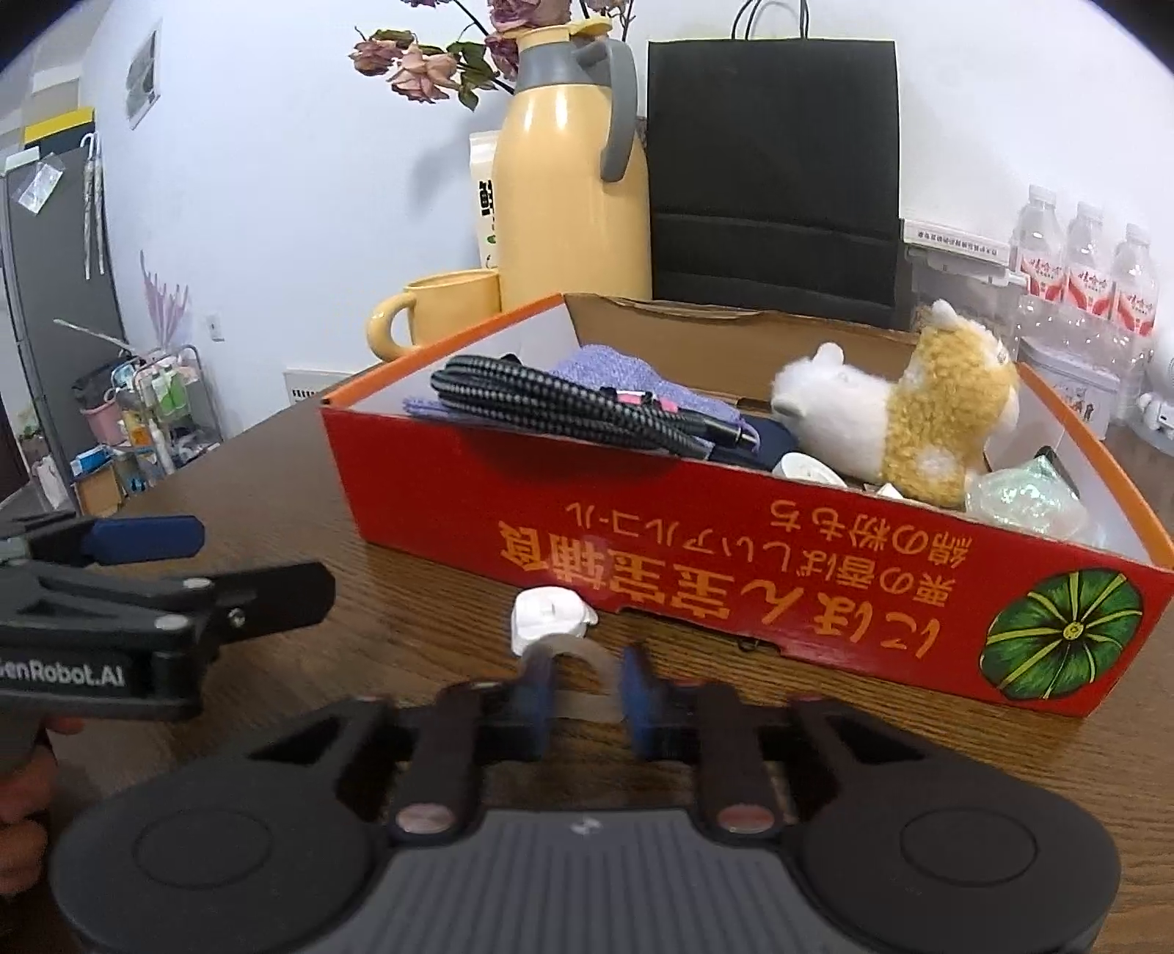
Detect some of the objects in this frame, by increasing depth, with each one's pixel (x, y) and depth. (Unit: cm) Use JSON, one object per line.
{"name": "black braided cable", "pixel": [514, 394], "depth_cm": 13.9}
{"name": "red cardboard box", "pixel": [857, 581], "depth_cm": 14.5}
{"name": "plush toy", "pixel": [923, 434], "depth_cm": 21.7}
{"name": "purple cloth", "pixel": [594, 367], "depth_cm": 26.2}
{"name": "clear plastic container", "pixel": [987, 294], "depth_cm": 34.5}
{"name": "yellow thermos jug", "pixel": [570, 173], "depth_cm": 36.6}
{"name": "black paper bag", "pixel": [773, 165], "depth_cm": 40.4}
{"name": "yellow mug", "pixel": [440, 306], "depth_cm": 45.6}

